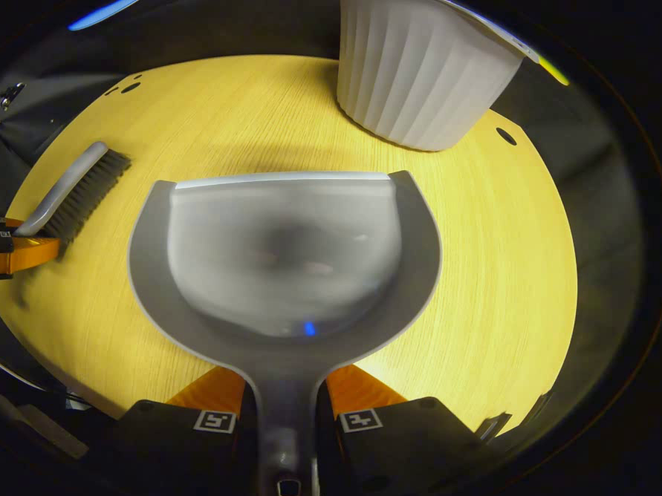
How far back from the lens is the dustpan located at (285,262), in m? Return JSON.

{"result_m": 0.164}

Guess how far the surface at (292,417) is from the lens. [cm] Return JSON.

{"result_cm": 8.2}

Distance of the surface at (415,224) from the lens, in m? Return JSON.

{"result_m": 0.164}

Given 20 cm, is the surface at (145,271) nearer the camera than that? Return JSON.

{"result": true}

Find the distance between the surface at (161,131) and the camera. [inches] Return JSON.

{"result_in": 8.5}

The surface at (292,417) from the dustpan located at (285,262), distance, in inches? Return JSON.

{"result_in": 4.5}

